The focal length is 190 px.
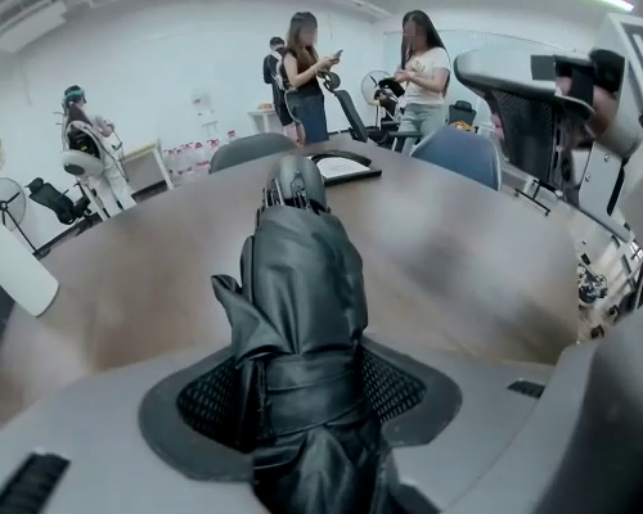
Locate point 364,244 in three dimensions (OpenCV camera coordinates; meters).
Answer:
(0.057, -0.016, 0.255)

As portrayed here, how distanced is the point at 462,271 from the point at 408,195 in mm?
184

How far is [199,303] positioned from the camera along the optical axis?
190mm

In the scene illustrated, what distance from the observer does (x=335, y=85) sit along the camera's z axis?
1.16 metres

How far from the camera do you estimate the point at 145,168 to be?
190.5 cm

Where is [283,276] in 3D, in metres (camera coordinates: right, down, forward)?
(-0.018, 0.009, 0.090)

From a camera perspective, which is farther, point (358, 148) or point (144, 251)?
point (358, 148)

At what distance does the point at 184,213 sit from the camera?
1.066ft

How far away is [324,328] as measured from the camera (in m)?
0.09

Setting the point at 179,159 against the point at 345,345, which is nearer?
the point at 345,345

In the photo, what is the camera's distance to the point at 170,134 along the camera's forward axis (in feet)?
6.07

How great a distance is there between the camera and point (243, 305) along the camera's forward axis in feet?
0.29

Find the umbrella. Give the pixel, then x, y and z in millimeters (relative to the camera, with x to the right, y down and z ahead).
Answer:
(300, 289), at (-10, 15, 88)

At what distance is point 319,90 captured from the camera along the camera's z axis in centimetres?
117.1

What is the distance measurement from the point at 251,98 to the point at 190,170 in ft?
4.71

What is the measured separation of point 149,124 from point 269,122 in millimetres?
1722

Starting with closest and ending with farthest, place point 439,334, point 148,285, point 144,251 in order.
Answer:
point 439,334
point 148,285
point 144,251

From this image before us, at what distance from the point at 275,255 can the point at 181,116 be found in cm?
312.4
